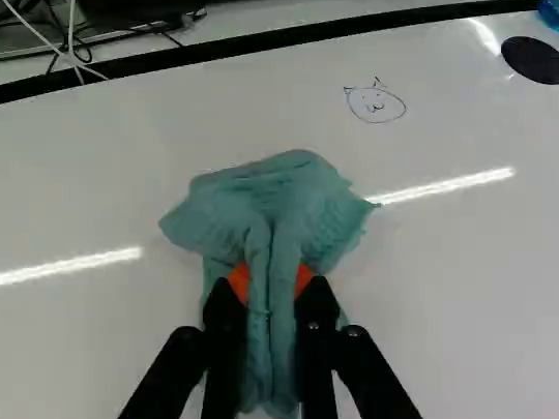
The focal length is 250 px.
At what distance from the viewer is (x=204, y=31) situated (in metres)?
0.332

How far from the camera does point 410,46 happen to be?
338 millimetres

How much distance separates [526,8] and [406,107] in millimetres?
322

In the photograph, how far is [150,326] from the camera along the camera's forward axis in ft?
0.610

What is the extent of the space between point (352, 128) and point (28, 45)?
16.34 inches

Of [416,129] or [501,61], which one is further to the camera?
[501,61]

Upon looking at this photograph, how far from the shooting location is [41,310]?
188mm

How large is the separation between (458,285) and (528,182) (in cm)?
14.3

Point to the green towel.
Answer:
(292, 193)

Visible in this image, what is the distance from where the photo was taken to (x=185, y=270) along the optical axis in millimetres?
206

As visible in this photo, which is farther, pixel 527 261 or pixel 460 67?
pixel 460 67

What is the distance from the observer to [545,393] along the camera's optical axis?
0.575 ft

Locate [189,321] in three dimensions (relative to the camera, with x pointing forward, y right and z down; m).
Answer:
(0.188, -0.072, 0.089)

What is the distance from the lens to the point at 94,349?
0.177 meters

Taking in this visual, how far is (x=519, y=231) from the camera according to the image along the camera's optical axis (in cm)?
23.2

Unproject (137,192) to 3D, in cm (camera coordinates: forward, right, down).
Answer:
(23.8, -13.9, -1.6)

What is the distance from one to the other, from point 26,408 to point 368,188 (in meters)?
0.331

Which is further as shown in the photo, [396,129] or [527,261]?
[396,129]

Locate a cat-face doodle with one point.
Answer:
(376, 108)

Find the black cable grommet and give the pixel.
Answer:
[536,59]
